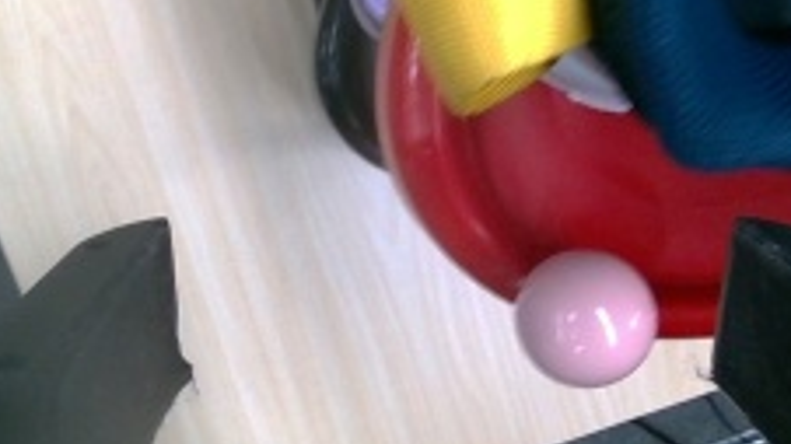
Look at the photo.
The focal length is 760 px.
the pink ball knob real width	3.0 centimetres
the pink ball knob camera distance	16.4 centimetres
